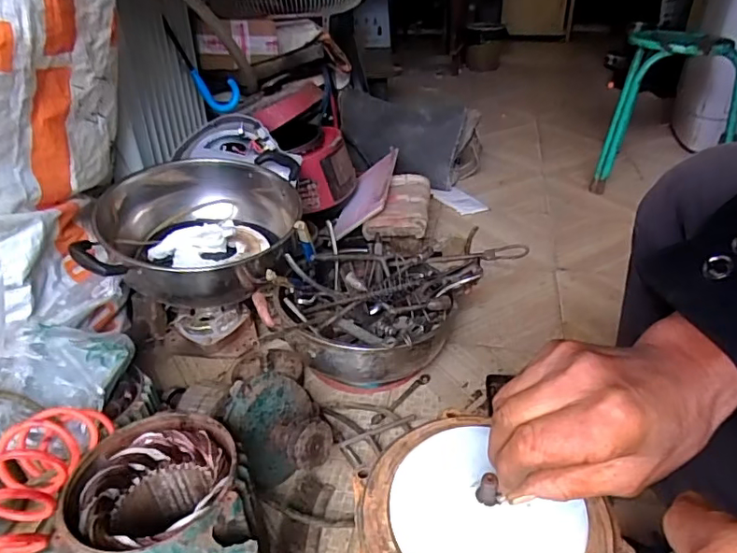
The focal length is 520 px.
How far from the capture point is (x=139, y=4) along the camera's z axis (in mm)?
1137

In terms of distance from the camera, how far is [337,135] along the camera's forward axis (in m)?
1.34

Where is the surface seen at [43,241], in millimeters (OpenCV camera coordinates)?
(-481, -51, 805)

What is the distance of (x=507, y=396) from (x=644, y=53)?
4.802ft

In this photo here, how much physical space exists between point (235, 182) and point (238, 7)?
0.64 meters

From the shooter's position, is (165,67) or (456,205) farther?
(456,205)

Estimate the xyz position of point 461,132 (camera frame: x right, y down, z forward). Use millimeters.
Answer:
(281, -427, 1562)

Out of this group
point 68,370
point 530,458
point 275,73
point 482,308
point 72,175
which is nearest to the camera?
point 530,458

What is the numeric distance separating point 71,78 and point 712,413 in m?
0.87

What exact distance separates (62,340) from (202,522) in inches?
14.40

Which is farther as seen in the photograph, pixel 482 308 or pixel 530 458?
pixel 482 308

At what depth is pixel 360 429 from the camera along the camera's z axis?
82.5 centimetres

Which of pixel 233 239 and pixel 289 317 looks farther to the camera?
pixel 233 239

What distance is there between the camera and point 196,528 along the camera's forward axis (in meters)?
0.48

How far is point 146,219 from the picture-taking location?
0.97 metres

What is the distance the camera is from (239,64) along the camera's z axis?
1.25 meters

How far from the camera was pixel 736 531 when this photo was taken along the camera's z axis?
170 mm

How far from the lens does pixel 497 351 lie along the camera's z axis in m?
0.98

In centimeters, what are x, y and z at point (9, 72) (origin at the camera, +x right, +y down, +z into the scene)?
(-44.0, -25.0, 67.6)

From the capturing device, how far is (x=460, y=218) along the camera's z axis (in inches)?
57.08

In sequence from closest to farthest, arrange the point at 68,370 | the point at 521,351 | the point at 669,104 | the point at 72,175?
the point at 68,370
the point at 72,175
the point at 521,351
the point at 669,104

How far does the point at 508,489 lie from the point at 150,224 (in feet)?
2.88

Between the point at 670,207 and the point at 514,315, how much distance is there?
675 mm
